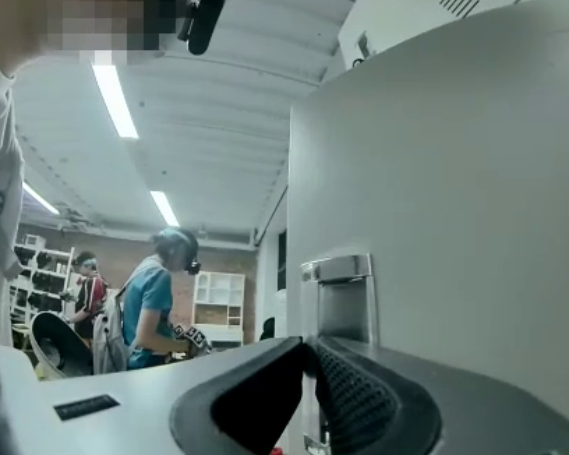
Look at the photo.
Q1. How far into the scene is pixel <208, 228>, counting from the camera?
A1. Estimated at 176.1 inches.

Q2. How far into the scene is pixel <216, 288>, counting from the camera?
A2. Estimated at 166.8 inches.

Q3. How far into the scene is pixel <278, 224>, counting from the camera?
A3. Estimated at 143.7 inches.

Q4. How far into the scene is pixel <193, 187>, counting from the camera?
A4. Estimated at 118.4 inches.

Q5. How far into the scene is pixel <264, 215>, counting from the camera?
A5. Estimated at 150.0 inches.

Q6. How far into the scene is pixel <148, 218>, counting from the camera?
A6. Estimated at 158.0 inches.

